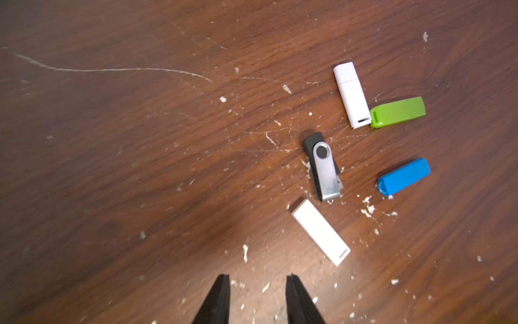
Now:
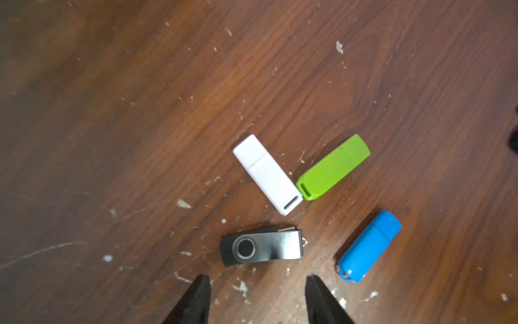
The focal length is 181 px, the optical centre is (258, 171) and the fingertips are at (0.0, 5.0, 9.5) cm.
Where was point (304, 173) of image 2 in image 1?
[378, 105]
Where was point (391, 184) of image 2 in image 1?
[429, 146]
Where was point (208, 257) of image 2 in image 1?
[291, 132]
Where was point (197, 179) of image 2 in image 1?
[301, 76]
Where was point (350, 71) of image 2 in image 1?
[427, 56]
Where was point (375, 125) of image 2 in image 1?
[432, 101]
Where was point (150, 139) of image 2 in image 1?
[278, 33]
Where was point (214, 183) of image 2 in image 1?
[312, 85]
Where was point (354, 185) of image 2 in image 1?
[405, 134]
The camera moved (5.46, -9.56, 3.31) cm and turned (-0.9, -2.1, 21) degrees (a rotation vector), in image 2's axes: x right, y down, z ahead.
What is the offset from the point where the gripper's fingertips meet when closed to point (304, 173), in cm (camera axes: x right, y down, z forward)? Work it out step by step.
In image 1: (378, 105)
Lens distortion: small
With the camera's turn undone = (378, 105) rotated by (0.9, 2.1, -21) degrees = (355, 59)
Parallax in y = 59 - 173 = -114 px
Pixels from centre = 59 - 171 = -112 px
Depth = (focal length * move down - pixels from centre * move ahead) / parallax = (181 * (-9.56) - (-112) * 3.31) / (-114) = (-1730.36 - (-370.72)) / (-114) = -1359.64 / (-114) = 11.9 cm
Right of the camera = (x - centre x) * depth / focal length = (304 - 258) * 11.9 / 181 = 3.0 cm
Down from the camera = (y - centre y) * depth / focal length = (173 - 171) * 11.9 / 181 = 0.1 cm
From the fingertips = (right, down, depth) - fingertips = (3.0, 0.1, 11.9) - (0.0, 5.0, 9.5) = (3.0, -4.9, 2.4) cm
Between the fingers? no
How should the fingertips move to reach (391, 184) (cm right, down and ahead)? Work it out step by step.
In image 1: (429, 146)
Lens distortion: small
With the camera's turn undone = (429, 146) rotated by (0.9, 2.1, -21) degrees = (421, 79)
Parallax in y = 79 - 184 = -105 px
Pixels from centre = 79 - 171 = -92 px
Depth = (focal length * move down - pixels from centre * move ahead) / parallax = (181 * (-9.56) - (-92) * 3.31) / (-105) = (-1730.36 - (-304.52)) / (-105) = -1425.84 / (-105) = 13.6 cm
Right of the camera = (x - centre x) * depth / focal length = (391 - 258) * 13.6 / 181 = 10.0 cm
Down from the camera = (y - centre y) * depth / focal length = (184 - 171) * 13.6 / 181 = 1.0 cm
From the fingertips = (right, down, depth) - fingertips = (10.0, 1.0, 13.6) - (0.0, 5.0, 9.5) = (10.0, -4.0, 4.1) cm
Between the fingers? no
